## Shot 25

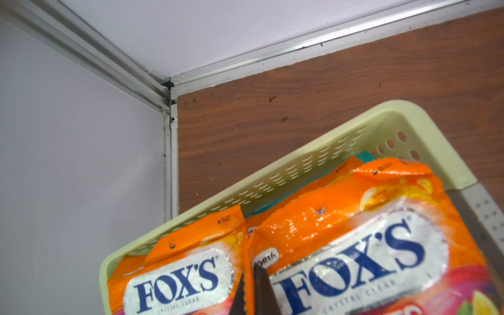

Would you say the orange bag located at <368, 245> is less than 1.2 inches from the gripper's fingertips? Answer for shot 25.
no
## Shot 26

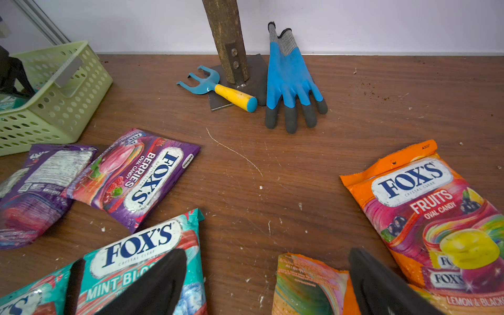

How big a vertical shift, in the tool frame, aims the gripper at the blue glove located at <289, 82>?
up 2.4 inches
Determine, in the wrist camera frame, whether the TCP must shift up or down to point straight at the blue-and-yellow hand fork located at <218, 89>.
up
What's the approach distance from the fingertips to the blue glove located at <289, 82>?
11.7 inches
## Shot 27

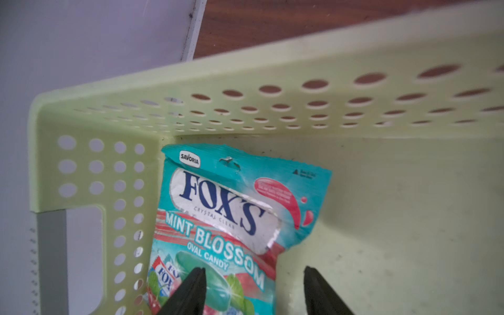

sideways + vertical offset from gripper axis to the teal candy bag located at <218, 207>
left 0.9 inches, up 0.4 inches
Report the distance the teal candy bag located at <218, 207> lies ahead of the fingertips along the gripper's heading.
1.4 inches
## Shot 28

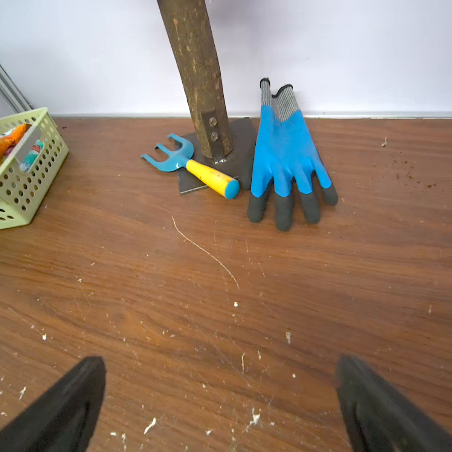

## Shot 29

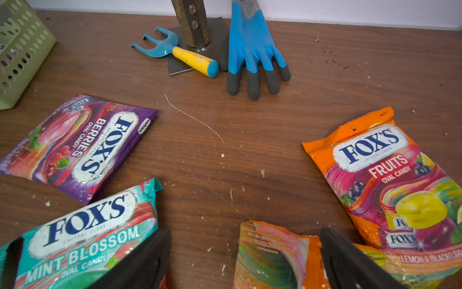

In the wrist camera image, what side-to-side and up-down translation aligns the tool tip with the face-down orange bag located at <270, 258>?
right 1.1 inches, down 2.6 inches
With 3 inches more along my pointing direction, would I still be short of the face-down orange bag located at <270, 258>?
no
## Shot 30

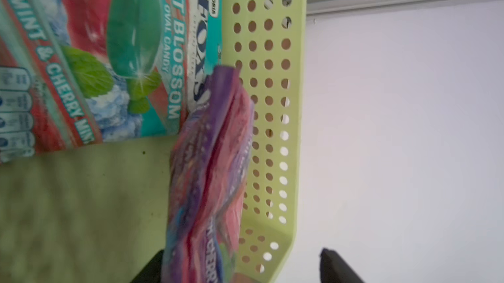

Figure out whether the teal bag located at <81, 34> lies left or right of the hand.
left
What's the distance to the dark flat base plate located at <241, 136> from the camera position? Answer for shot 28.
16.9 inches
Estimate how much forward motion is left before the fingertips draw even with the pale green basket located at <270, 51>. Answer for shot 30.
4.8 inches
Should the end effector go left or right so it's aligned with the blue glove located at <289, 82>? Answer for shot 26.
right
